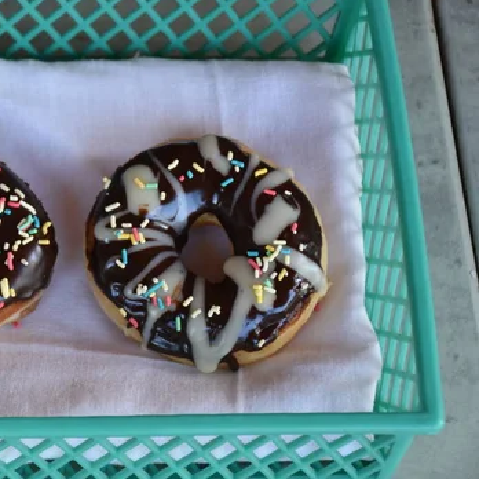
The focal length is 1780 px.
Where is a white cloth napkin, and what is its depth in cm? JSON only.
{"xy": [65, 179], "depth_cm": 67.0}
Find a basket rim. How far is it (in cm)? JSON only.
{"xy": [62, 426], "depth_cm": 57.9}
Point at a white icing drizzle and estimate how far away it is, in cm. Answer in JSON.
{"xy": [236, 318], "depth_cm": 62.5}
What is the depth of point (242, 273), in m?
0.629
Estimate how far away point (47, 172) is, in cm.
67.1
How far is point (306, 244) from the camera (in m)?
0.634
